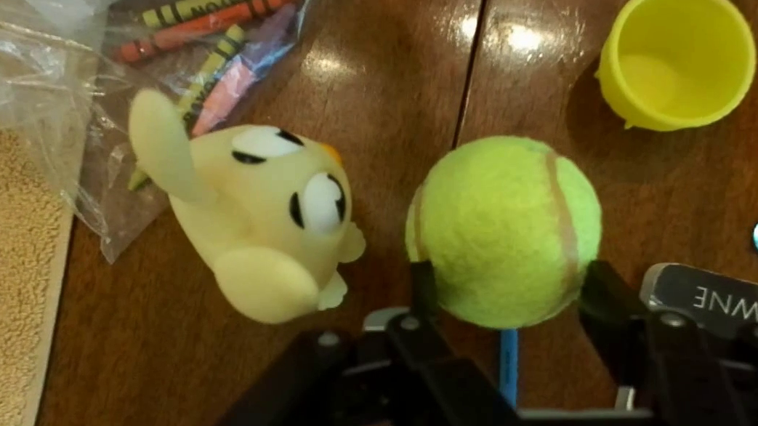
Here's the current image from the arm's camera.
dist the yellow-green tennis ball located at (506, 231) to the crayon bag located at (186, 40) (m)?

about 0.171 metres

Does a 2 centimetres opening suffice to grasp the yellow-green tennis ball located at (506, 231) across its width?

no

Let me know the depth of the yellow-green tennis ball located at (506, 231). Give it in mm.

about 146 millimetres

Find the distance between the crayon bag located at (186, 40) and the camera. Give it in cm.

about 23.1 centimetres

